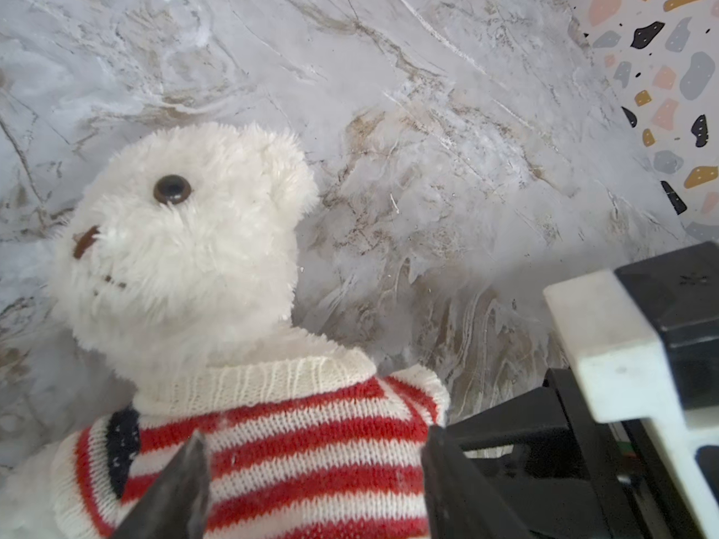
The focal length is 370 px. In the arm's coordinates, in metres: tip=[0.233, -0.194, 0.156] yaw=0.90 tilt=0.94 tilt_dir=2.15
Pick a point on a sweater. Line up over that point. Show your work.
Sweater: pixel (313, 430)
Where the gripper would land: (257, 444)
Offset right in the picture ≈ 0.020 m
Offset up in the picture ≈ 0.004 m
Picture right, in the arm's axes = (cos(yaw), sin(yaw)) = (cos(0.90), sin(0.90)) = (0.622, 0.783)
Picture up, in the arm's axes = (-sin(yaw), cos(yaw)) = (-0.783, 0.622)
Move = offset right · picture right + offset up · picture up = 0.020 · (0.622, 0.783) + 0.004 · (-0.783, 0.622) = (0.009, 0.018) m
Target = tip + move = (0.233, -0.194) + (0.009, 0.018) = (0.242, -0.176) m
Length of the move = √(0.009² + 0.018²) = 0.02012 m
Lined up before the move (within 0.02 m)? 0.02012 ≥ 0.02, so no
